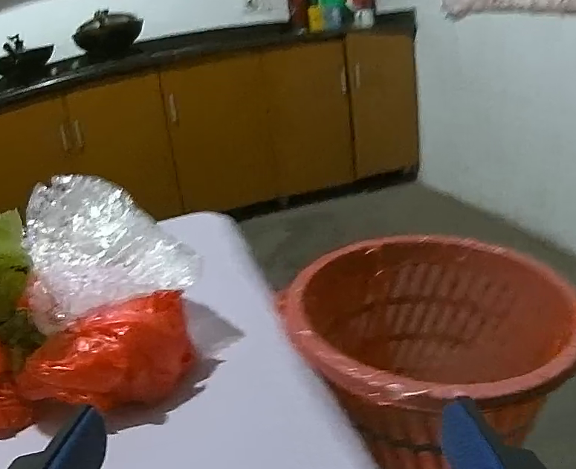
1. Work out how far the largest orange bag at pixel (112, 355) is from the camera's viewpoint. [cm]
Approx. 27.2 cm.
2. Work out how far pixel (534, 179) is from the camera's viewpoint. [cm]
Approx. 151.1 cm.
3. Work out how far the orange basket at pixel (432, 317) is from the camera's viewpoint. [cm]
Approx. 52.4 cm.
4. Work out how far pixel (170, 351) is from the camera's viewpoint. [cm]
Approx. 30.2 cm.
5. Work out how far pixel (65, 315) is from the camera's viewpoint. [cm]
Approx. 29.9 cm.
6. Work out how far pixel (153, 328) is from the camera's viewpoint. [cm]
Approx. 29.4 cm.
